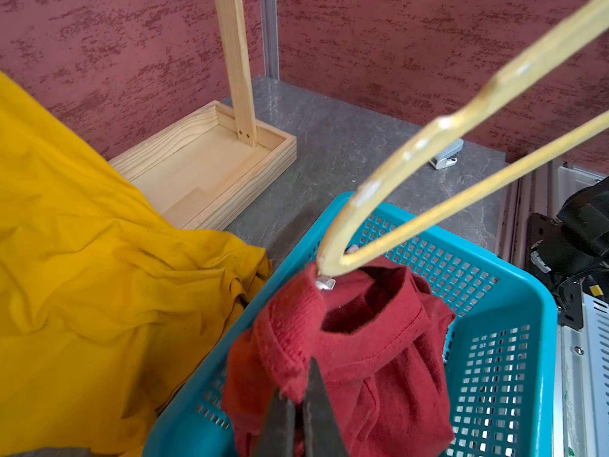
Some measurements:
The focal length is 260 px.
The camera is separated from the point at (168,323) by 0.325 m.
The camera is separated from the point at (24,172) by 0.289 m.
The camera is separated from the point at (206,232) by 0.379 m.
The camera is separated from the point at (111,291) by 0.312 m.
